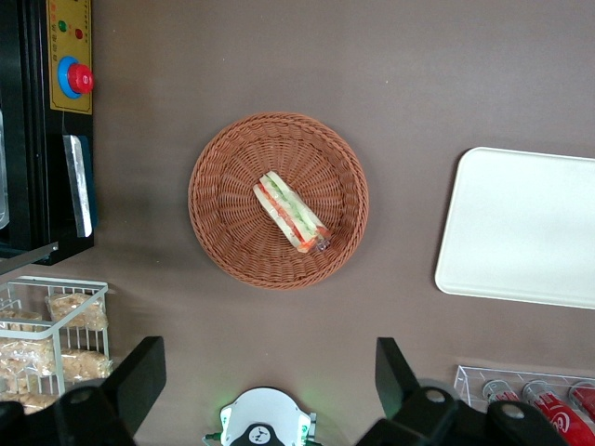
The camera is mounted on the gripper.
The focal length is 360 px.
Depth of the surface at (x=311, y=314) from the viewer?
[A] 35.0 centimeters [B] 69.6 centimeters
[B] 69.6 centimeters
Does the gap between the lens and the surface at (x=268, y=330) exceed 170 centimeters?
[A] Yes [B] No
[B] No
depth from camera for the surface at (x=499, y=278)
[A] 65.8 centimeters [B] 31.4 centimeters [C] 15.0 centimeters
[A] 65.8 centimeters
Camera distance of the surface at (x=127, y=390)?
[A] 11.6 centimeters [B] 23.7 centimeters [C] 5.7 centimeters [D] 2.8 centimeters
[A] 11.6 centimeters
How far apart, point to point, are the surface at (x=499, y=278) and the surface at (x=268, y=330)?
[A] 86.2 centimeters [B] 44.5 centimeters
[B] 44.5 centimeters
